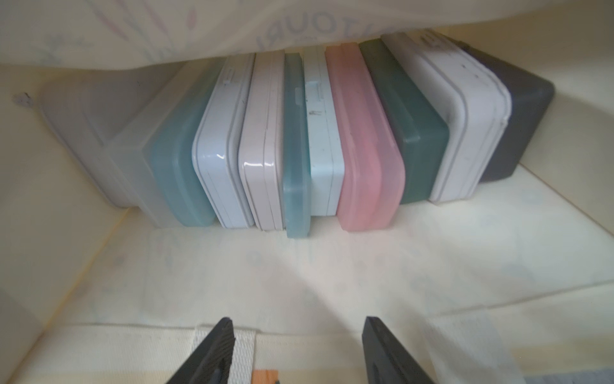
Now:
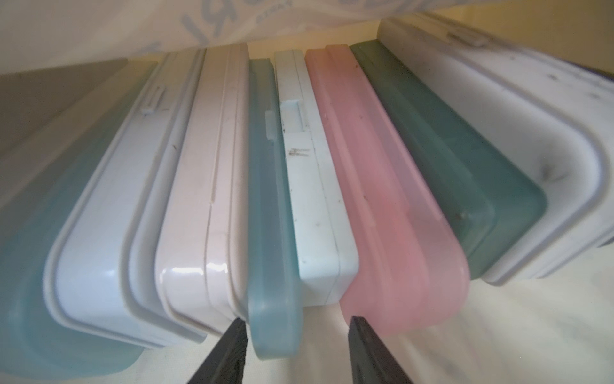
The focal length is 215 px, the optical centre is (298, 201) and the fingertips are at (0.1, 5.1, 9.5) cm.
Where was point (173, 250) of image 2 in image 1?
[247, 148]
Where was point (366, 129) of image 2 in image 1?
[360, 99]
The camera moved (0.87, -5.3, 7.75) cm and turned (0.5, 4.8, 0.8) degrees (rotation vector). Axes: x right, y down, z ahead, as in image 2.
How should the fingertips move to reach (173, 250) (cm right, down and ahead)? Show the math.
In image 1: (247, 148)
Lens distortion: small, but non-square pixels can throw off triangulation
Depth by eye: about 8.2 cm
Right of the camera: about -4.8 cm
Down from the camera: about 1.7 cm
From the fingertips = (right, down, depth) - fingertips = (-4.8, 1.7, 8.2) - (0.1, 5.1, 9.5) = (-4.9, -3.4, -1.3) cm
Between the fingers? no
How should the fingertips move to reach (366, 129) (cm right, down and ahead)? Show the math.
In image 1: (360, 99)
Lens distortion: small, but non-square pixels can throw off triangulation
Depth by eye: about 12.7 cm
Right of the camera: about 4.0 cm
Down from the camera: about -4.0 cm
From the fingertips = (right, down, depth) - fingertips = (4.0, -4.0, 12.7) - (0.1, 5.1, 9.5) = (3.9, -9.1, 3.2) cm
Between the fingers? no
